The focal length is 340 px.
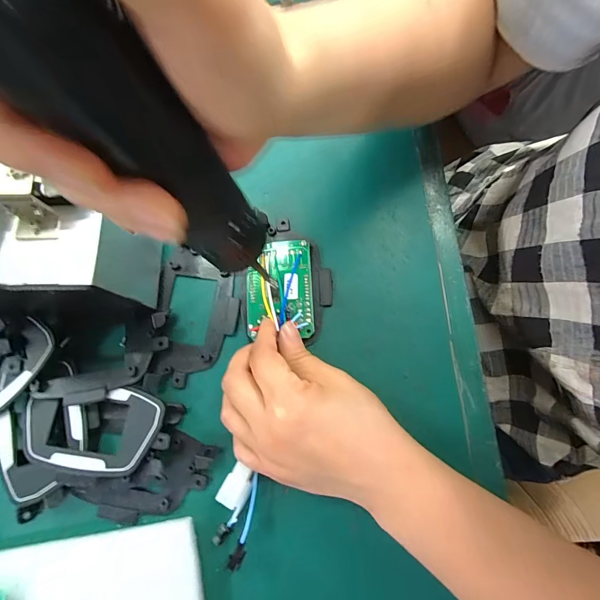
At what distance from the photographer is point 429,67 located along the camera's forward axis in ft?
0.62

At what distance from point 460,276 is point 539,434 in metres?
0.19

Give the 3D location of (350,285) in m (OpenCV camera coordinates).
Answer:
(0.040, -0.011, 0.264)

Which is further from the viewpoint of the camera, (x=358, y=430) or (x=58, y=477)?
(x=58, y=477)

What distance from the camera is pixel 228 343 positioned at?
0.26m

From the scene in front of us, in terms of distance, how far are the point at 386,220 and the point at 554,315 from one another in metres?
0.14

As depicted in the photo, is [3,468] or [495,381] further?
[495,381]

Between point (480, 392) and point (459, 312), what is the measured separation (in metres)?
0.06

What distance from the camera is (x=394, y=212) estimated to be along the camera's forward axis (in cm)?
27.6

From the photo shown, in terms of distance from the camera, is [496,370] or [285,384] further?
[496,370]

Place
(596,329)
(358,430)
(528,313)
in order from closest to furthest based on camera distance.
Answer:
1. (358,430)
2. (596,329)
3. (528,313)

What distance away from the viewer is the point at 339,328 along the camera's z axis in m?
0.25

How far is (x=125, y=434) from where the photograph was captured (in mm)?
236

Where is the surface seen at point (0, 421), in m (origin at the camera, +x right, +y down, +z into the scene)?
(-0.218, 0.089, 0.243)

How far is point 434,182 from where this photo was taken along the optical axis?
27.4 cm

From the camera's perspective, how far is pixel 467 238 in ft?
1.19

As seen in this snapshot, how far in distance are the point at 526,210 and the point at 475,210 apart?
0.10 m

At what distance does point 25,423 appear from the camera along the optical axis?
0.24m

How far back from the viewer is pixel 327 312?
0.26 m

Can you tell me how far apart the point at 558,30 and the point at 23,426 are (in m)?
0.43

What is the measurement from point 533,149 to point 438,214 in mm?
229

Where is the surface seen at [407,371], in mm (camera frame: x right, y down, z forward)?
(80, 54, 248)

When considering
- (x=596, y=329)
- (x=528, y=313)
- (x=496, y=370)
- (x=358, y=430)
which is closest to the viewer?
(x=358, y=430)
